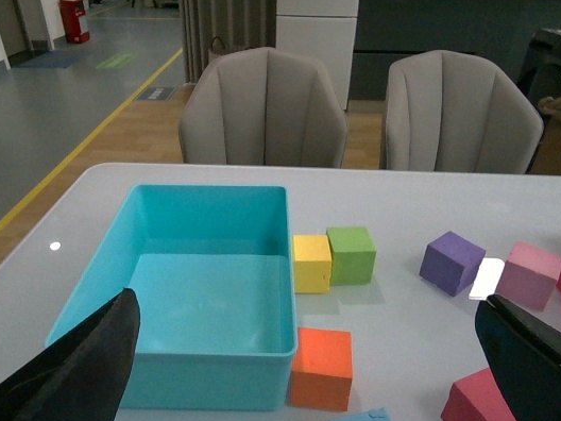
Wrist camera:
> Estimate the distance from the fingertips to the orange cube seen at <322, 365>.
35.5 cm.
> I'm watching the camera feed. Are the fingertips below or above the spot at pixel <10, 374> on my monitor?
Above.
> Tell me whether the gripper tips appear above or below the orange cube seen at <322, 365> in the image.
Above.
